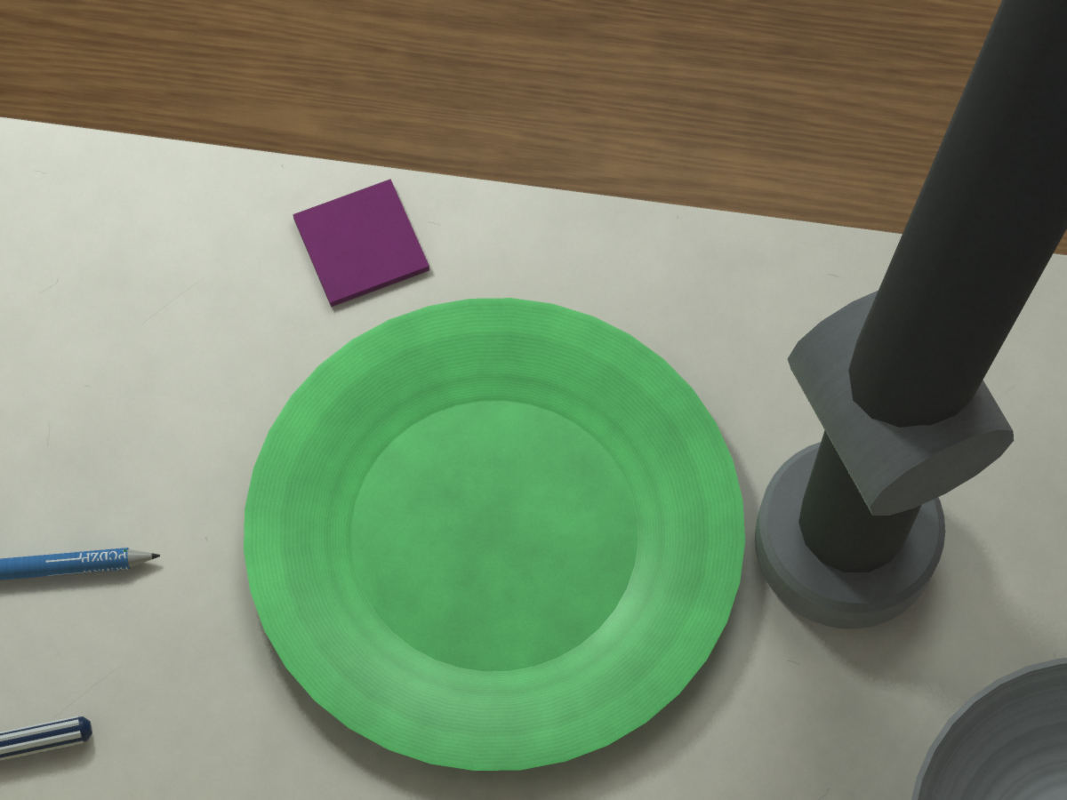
Going straight from the surface at column 546, row 184 to the tile at pixel column 361, row 243 covers 0.78m.
Going straight from the surface at column 181, row 579 to the surface at column 70, row 20 covers 1.02m.
Going straight from the surface at column 723, row 219 to the plate at pixel column 493, row 534 covers 0.23m.
Going straight from the surface at column 837, row 523 to the surface at column 145, row 471 covers 0.37m.
Judging by eye, the plate at pixel column 493, row 534 is 1.29m from the camera.
The surface at column 181, row 579 is at a depth of 1.28m.
